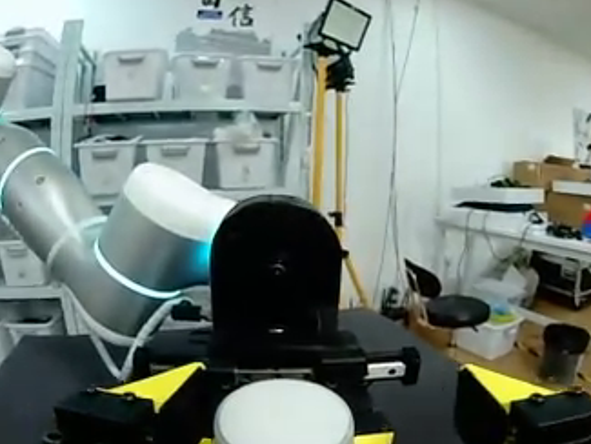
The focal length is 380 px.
sensor-to-surface at (x=291, y=339) distance (m): 0.19
the surface at (x=415, y=51) depth estimate (m): 2.46
distance the surface at (x=275, y=33) to the surface at (x=415, y=51) (m): 1.02
the surface at (x=490, y=4) distance from viewpoint (m): 2.52
the surface at (x=275, y=33) range from camera (m): 2.17
nearest pick (the surface at (x=230, y=4), the surface at (x=455, y=111)): surface at (x=230, y=4)
the surface at (x=139, y=257) depth (m): 0.31
